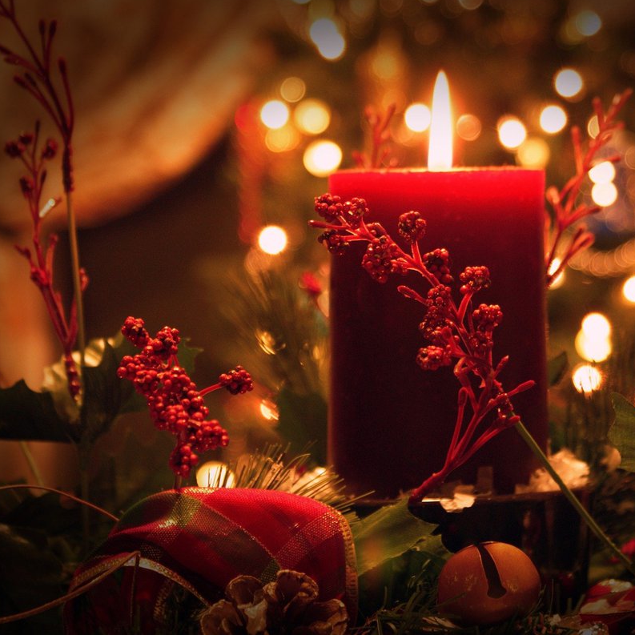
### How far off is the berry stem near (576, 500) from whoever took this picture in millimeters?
459 mm.

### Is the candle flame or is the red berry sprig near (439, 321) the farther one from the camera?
The candle flame.

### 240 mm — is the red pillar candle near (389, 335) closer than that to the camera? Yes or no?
No.

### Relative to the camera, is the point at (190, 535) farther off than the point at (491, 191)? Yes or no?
No.

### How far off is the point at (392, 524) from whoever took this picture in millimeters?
450 mm.

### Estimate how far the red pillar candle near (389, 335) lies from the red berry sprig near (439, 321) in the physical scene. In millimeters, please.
54 mm.

